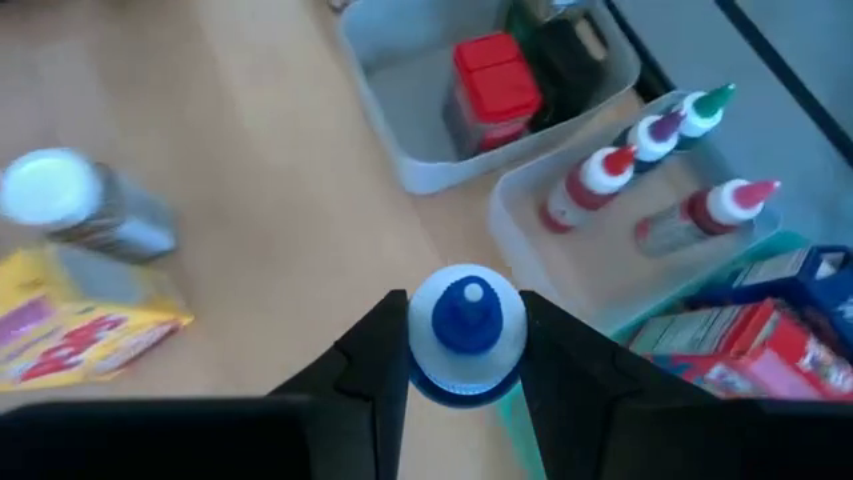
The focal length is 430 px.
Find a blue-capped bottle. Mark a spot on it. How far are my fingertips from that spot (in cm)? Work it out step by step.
Where the fingertips would meet: at (466, 311), depth ~ 10.9 cm
Blue-capped bottle: at (467, 306), depth ~ 8.9 cm
Forward = object depth - fingertip depth = 8.9 - 10.9 = -2.0 cm
Right of the fingertips ~ -0.2 cm
Down from the fingertips ~ -0.4 cm
Distance = sqrt(forward**2 + right**2 + down**2) = sqrt((-2.0)**2 + (-0.2)**2 + (-0.4)**2) = 2.0 cm
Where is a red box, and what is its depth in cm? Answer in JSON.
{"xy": [741, 348], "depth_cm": 22.5}
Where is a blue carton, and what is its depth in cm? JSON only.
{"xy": [804, 278], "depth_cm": 23.7}
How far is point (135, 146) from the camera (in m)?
0.36
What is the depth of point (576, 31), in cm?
31.3
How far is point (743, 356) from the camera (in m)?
0.22
